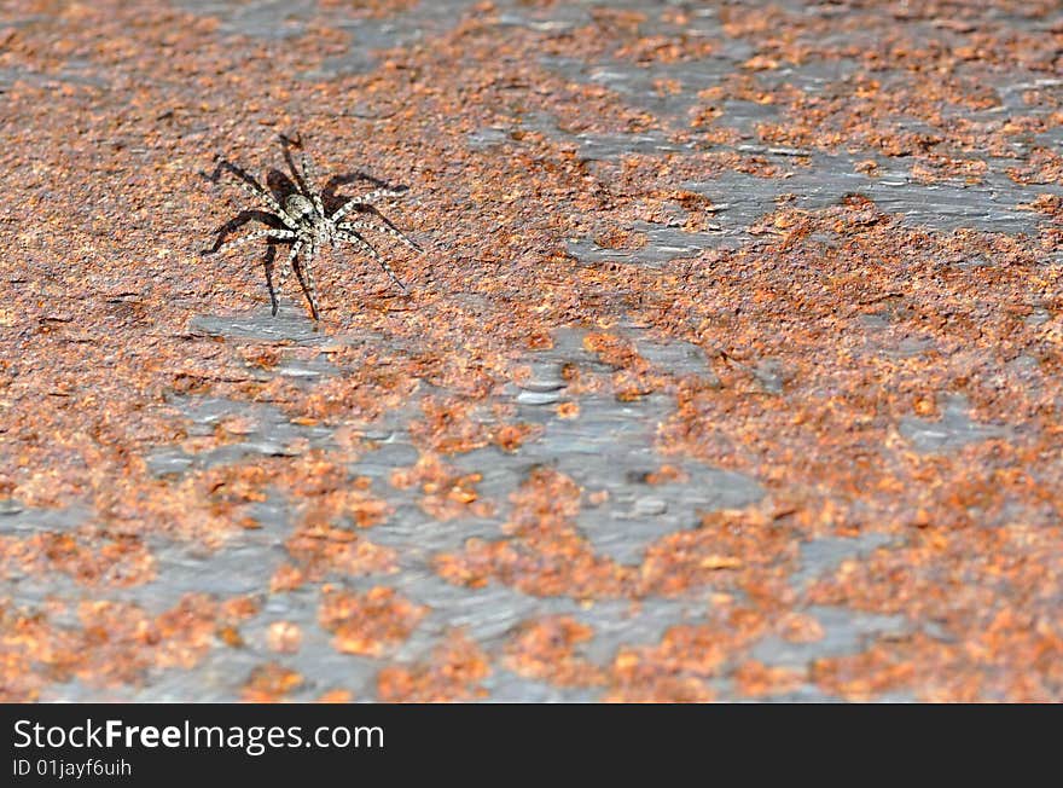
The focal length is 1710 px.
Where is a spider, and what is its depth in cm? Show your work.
Pixel: (313, 224)
Opposite edges: (216, 171), (419, 248)
Size in the image = √((419 - 216)² + (248 - 171)²) = 217 px
Physical size ≈ 2.2 cm
Depth = focal length · physical size / size in the image = 1710 · 2.2 / 217 = 17.3 cm
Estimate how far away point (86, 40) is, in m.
0.197
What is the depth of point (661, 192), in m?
0.175
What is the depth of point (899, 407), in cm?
15.3
